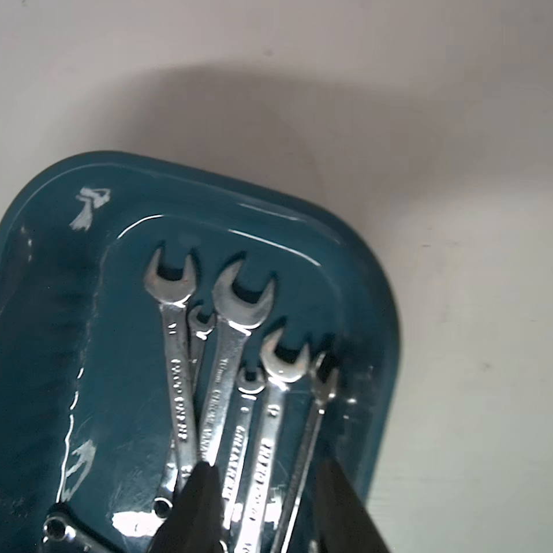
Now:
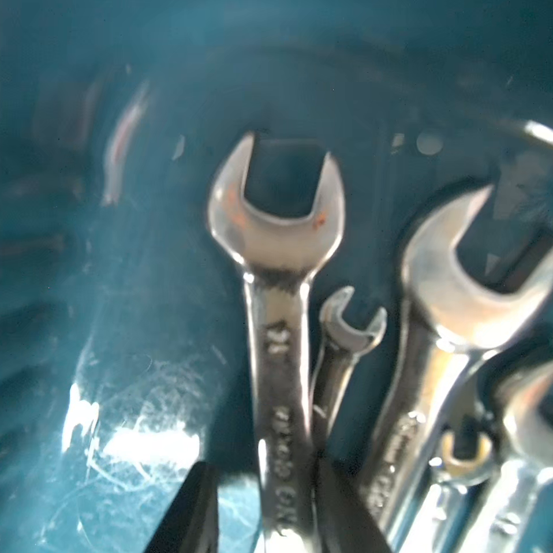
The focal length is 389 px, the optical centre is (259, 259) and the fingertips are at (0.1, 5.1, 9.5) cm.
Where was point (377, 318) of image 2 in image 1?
[205, 318]
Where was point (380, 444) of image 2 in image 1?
[214, 375]
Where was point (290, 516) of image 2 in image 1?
[182, 411]
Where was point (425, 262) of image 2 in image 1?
[220, 292]
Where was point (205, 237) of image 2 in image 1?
[142, 290]
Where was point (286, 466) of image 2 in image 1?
[179, 388]
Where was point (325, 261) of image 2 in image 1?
[189, 297]
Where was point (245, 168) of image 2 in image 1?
[157, 261]
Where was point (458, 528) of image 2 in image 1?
[253, 416]
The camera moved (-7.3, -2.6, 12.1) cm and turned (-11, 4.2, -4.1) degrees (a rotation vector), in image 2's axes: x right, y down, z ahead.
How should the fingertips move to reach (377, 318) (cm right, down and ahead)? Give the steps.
Same point in image 1: (205, 318)
Lens distortion: small
Corrected for the turn = (205, 318) rotated by (11, -4.2, 4.1) degrees = (175, 238)
Parallax in x = 175 - 377 = -202 px
Pixels from centre = 175 - 259 = -84 px
Depth = (focal length * move right - pixels from centre * move ahead) / parallax = (389 * (-7.3) - (-84) * 12.1) / (-202) = (-2839.7 - (-1016.4)) / (-202) = -1823.3 / (-202) = 9.0 cm
Right of the camera = (x - centre x) * depth / focal length = (377 - 259) * 9.0 / 389 = 2.7 cm
Down from the camera = (y - centre y) * depth / focal length = (318 - 259) * 9.0 / 389 = 1.4 cm
Offset = (right, down, depth) - fingertips = (2.7, 1.4, 9.0) - (0.1, 5.1, 9.5) = (2.6, -3.7, -0.5) cm
Between the fingers? no
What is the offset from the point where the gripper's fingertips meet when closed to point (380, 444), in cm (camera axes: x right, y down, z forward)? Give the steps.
Same point in image 1: (214, 375)
Lens distortion: small
Corrected for the turn = (214, 375) rotated by (11, -4.2, 4.1) degrees = (182, 294)
Parallax in x = 182 - 380 = -198 px
Pixels from centre = 182 - 259 = -77 px
Depth = (focal length * move right - pixels from centre * move ahead) / parallax = (389 * (-7.3) - (-77) * 12.1) / (-198) = (-2839.7 - (-931.7)) / (-198) = -1908 / (-198) = 9.6 cm
Right of the camera ~ 3.0 cm
Down from the camera ~ 4.3 cm
Offset = (right, down, depth) - fingertips = (3.0, 4.3, 9.6) - (0.1, 5.1, 9.5) = (2.9, -0.8, 0.1) cm
Between the fingers? maybe
